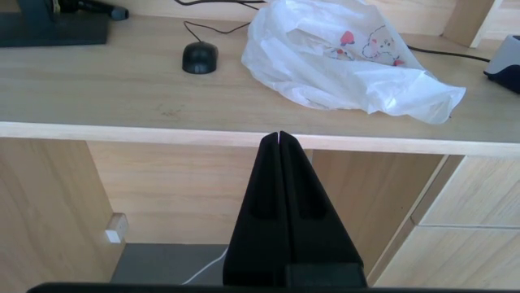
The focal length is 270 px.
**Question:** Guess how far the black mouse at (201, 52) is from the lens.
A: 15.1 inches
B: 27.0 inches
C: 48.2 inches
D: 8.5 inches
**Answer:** A

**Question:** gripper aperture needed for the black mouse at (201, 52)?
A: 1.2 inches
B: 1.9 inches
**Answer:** B

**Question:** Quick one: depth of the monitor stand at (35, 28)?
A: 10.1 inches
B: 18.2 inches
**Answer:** B

